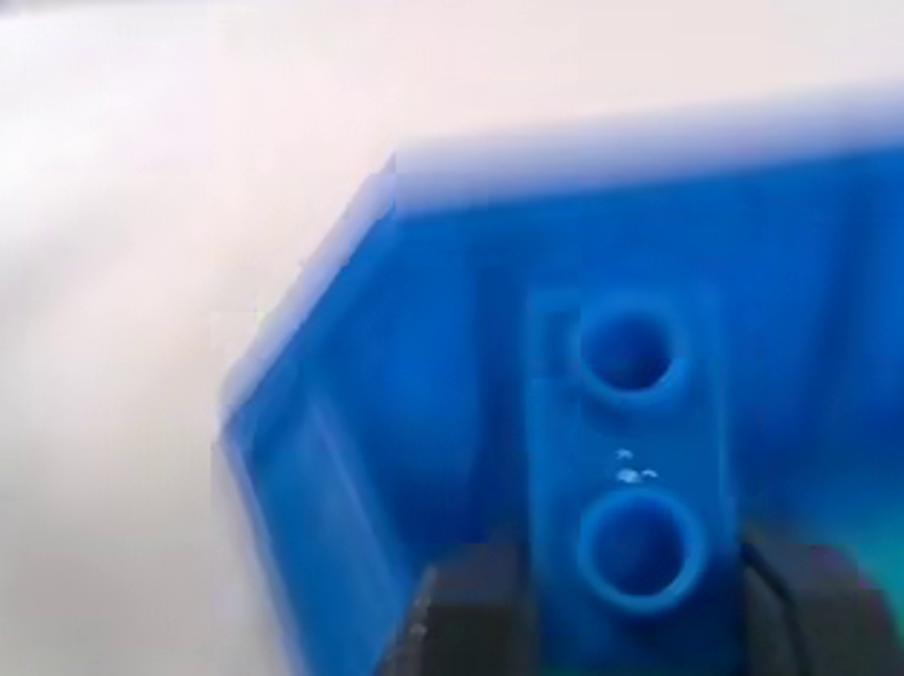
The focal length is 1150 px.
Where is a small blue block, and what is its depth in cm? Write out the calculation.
Location: (633, 541)
Edges: (530, 484), (729, 480)
Span in pixels = √((729 − 530)² + (484 − 480)²) = 199 px
Actual span ≈ 1.6 cm
Depth = focal length × actual span ÷ span in pixels = 1150 × 1.6 ÷ 199 = 9.2 cm
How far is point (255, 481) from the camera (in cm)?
21.4
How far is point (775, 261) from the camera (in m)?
0.262
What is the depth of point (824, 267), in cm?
26.9
